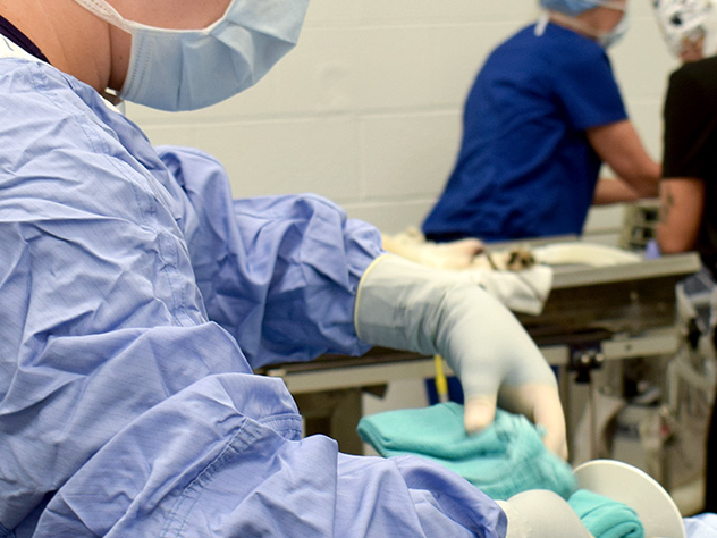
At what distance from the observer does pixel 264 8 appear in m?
1.05

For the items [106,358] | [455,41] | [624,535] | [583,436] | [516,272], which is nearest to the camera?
[106,358]

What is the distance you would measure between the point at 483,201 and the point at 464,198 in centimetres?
5

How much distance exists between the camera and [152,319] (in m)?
0.74

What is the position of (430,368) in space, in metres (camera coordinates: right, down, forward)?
(0.14, 0.19, 2.52)

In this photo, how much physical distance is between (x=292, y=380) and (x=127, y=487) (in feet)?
5.70

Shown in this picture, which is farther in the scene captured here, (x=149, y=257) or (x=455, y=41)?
(x=455, y=41)

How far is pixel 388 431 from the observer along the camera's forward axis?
4.21 feet

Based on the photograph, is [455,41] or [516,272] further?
[455,41]

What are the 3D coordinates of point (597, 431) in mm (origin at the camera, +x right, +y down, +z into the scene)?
(622, 424, 3342)

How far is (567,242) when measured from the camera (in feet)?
9.76

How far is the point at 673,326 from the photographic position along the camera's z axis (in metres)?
2.71

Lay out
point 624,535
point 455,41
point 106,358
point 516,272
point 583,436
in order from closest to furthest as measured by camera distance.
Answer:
point 106,358 < point 624,535 < point 516,272 < point 583,436 < point 455,41

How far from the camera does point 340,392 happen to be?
2565 mm

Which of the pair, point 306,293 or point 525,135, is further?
point 525,135

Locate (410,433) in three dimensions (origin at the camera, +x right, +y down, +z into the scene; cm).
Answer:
(5, 16, 128)

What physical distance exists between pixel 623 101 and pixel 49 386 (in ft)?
9.41

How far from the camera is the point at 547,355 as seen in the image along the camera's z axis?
102 inches

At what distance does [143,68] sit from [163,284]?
316 millimetres

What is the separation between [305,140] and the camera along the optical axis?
135 inches

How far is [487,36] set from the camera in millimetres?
3576

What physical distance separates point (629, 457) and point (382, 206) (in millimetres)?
946

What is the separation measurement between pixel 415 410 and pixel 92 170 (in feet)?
2.03
